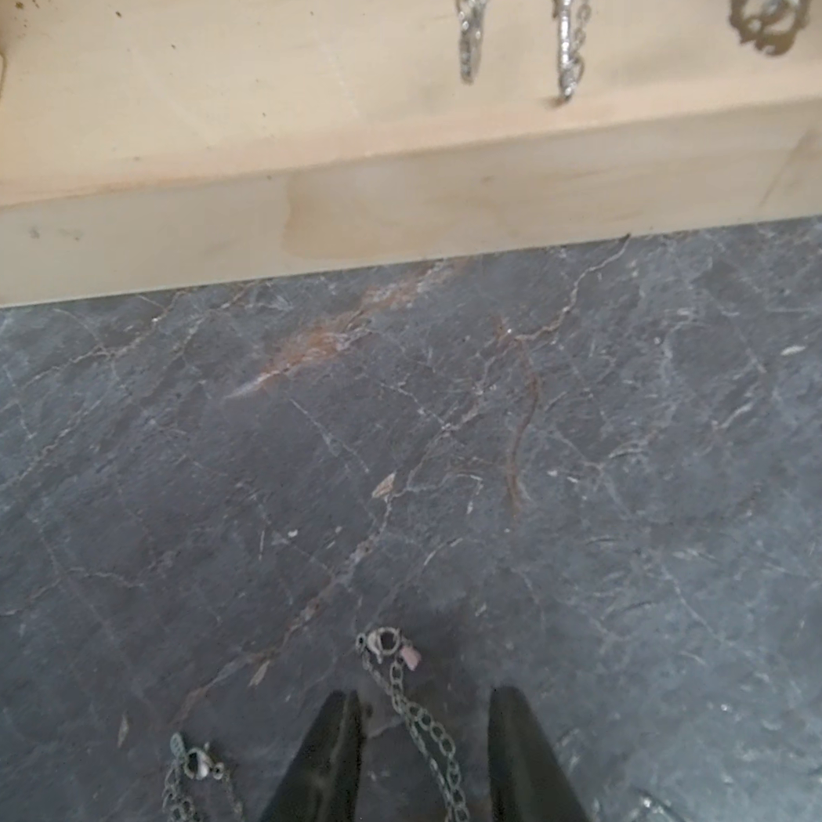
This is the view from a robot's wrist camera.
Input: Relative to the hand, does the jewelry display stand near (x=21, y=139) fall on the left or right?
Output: It's left for the jewelry display stand.
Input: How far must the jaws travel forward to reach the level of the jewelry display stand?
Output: 12.0 centimeters from the fingertips.
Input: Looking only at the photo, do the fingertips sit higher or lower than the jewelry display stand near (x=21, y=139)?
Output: In the photo, the fingertips appear lower than the jewelry display stand near (x=21, y=139).
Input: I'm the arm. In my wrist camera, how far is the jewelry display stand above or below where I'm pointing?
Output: You need 9.0 centimeters up.
